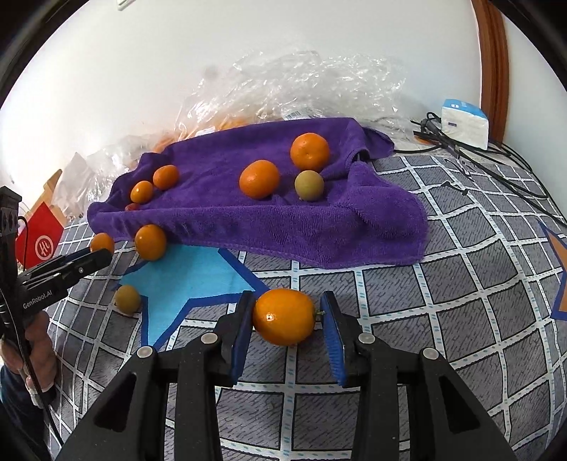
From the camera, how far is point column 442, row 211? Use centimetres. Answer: 15.7
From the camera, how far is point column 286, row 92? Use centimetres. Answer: 32.8
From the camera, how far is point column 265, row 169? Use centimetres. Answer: 19.3
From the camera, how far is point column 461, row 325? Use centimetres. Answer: 9.4
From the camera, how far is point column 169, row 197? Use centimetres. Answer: 25.8
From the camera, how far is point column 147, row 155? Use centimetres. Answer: 30.3
